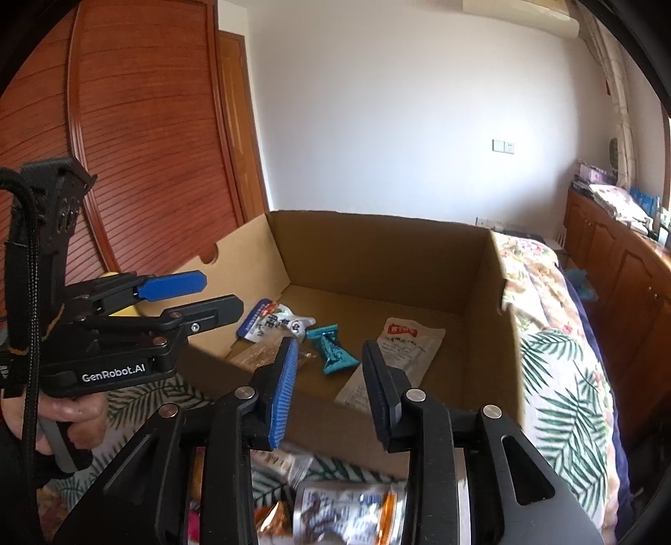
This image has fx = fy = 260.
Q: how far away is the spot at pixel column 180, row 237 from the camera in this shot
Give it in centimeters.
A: I'd say 90.6 cm.
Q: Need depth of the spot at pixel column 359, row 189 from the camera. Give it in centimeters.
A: Around 191.8 cm.
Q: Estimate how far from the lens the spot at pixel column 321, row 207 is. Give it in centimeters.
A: Roughly 213.2 cm.
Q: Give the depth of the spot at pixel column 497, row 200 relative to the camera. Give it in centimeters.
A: The depth is 152.2 cm.
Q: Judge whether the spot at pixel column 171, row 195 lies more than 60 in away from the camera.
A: No.
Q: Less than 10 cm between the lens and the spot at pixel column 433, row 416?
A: Yes.
